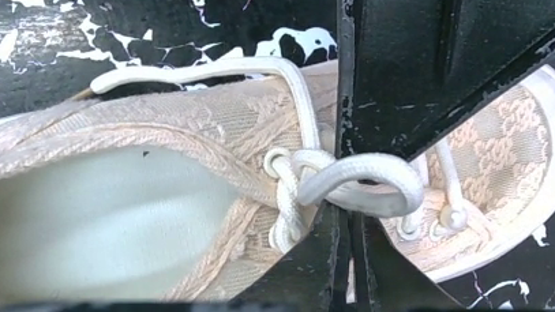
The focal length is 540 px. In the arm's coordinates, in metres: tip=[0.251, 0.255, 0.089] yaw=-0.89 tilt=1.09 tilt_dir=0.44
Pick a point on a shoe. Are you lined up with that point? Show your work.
Shoe: at (168, 195)
Spot straight below the gripper: (350, 215)
Offset right in the image: about -0.046 m
Offset up in the image: about 0.007 m
Image right, in the arm's axes = (cos(yaw), sin(yaw)) = (cos(-0.89), sin(-0.89)) = (0.629, -0.777)
Image up, in the arm's axes = (-sin(yaw), cos(yaw)) = (0.777, 0.629)
Move = offset right * image right + offset up * image up = -0.046 * (0.629, -0.777) + 0.007 * (0.777, 0.629) = (-0.023, 0.040) m
New position = tip + move = (0.251, 0.255) + (-0.023, 0.040) = (0.228, 0.295) m
Length of the move = sqrt((-0.023)^2 + 0.040^2) = 0.046 m
Lined up (within 0.02 m)? 0.046 >= 0.02, so no
